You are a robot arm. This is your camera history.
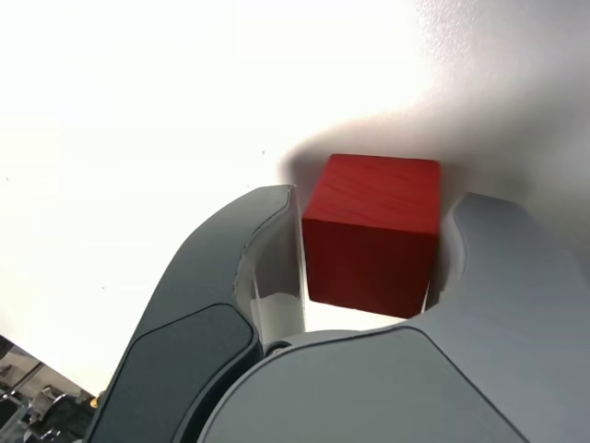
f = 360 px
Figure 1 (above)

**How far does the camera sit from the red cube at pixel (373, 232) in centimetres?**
10.1

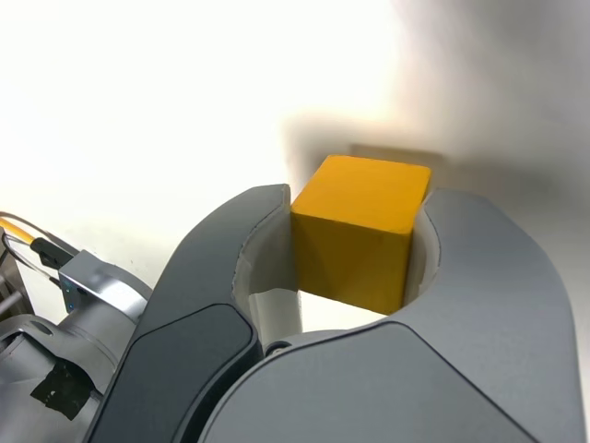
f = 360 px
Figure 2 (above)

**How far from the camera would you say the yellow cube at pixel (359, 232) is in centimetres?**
10.2

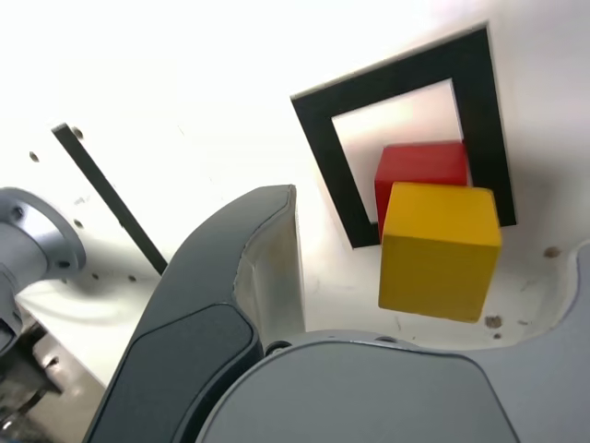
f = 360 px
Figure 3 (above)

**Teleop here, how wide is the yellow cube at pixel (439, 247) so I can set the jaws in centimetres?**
4.1

